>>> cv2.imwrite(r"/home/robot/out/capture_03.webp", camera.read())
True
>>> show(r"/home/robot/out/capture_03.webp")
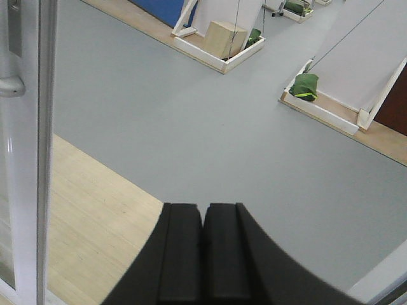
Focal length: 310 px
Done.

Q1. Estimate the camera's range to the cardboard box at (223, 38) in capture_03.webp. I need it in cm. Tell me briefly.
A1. About 256 cm.

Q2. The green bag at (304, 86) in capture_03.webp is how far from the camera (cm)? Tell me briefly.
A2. It's roughly 248 cm from the lens.

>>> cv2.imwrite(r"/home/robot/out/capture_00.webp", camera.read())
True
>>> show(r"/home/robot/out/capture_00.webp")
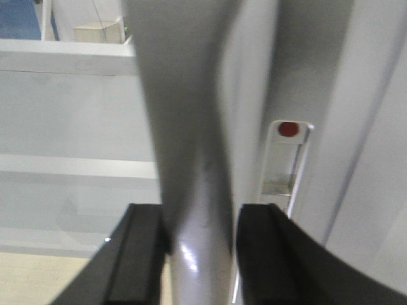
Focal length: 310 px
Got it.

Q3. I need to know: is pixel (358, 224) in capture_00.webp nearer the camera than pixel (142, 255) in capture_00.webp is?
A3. no

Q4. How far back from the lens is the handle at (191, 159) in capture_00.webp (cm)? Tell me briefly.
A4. It's 6 cm away.

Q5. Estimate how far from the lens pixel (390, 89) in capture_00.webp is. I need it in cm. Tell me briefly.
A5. The camera is 15 cm from pixel (390, 89) in capture_00.webp.

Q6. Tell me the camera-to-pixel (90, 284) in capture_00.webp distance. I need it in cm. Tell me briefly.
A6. Its depth is about 7 cm.

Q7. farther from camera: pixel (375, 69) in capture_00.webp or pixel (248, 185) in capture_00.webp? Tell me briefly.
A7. That would be pixel (248, 185) in capture_00.webp.

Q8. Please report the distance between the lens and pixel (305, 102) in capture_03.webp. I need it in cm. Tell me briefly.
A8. The camera is 247 cm from pixel (305, 102) in capture_03.webp.

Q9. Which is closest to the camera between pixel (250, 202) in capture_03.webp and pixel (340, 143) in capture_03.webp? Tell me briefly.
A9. That's pixel (250, 202) in capture_03.webp.

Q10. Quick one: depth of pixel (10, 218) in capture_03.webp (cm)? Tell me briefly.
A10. Looks like 63 cm.

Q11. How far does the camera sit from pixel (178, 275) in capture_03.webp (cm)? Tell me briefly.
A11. Approximately 8 cm.

